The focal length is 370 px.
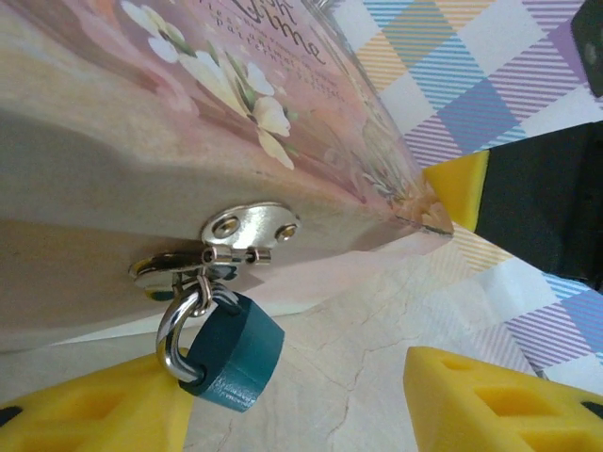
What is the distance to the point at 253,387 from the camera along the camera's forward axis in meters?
0.084

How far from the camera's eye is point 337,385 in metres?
0.184

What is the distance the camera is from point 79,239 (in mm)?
59

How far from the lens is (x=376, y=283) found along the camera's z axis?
279mm

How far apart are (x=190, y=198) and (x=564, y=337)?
0.683 metres

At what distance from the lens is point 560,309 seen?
0.559 meters

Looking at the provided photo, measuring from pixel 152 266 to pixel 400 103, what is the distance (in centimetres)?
64.3

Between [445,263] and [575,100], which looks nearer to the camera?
[445,263]

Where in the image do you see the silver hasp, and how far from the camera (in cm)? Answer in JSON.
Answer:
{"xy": [247, 226], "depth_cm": 7.0}

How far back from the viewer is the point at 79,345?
0.349ft

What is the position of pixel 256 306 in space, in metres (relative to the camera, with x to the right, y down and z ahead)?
(-0.009, 0.019, 0.089)

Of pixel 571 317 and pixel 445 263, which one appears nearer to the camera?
pixel 445 263

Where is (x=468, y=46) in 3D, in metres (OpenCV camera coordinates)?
(0.272, -0.285, 0.577)

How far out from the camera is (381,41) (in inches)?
25.27

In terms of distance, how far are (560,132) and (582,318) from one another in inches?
21.79

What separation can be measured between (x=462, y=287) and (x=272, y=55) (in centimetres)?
44.1

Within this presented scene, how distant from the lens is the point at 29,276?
6.3 centimetres

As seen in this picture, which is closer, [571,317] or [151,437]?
[151,437]
